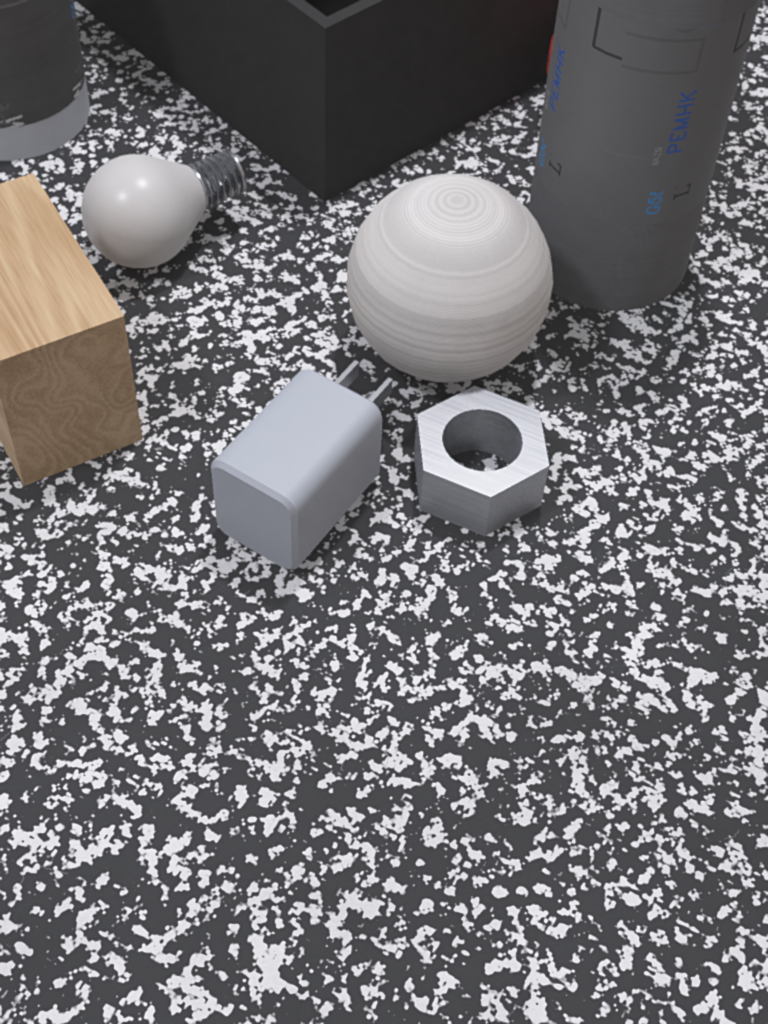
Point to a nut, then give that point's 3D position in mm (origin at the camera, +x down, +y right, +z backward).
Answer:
(488, 433), at (-25, 33, -463)

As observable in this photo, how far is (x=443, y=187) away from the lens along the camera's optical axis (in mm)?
448

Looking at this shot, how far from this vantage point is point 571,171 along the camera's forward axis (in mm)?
473

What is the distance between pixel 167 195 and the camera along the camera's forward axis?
19.30 inches

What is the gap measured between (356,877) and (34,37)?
1.040 ft

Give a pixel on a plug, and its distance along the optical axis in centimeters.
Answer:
(299,465), 41.9 centimeters

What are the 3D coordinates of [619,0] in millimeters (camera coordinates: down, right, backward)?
(-147, 68, -418)

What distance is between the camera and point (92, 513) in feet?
1.477

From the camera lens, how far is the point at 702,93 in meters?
0.441

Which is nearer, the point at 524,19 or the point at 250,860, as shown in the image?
the point at 250,860

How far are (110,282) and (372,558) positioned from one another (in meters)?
0.149

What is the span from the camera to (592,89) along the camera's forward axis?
1.461 ft

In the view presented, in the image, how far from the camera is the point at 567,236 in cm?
49.3

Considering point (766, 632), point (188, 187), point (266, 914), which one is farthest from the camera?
point (188, 187)

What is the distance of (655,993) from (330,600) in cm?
14.4

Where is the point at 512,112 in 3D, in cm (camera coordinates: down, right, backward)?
(-15.9, 5.1, -57.6)

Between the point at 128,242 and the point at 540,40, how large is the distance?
7.55 inches

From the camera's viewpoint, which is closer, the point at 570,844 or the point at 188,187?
the point at 570,844

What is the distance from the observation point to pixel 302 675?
41.8cm
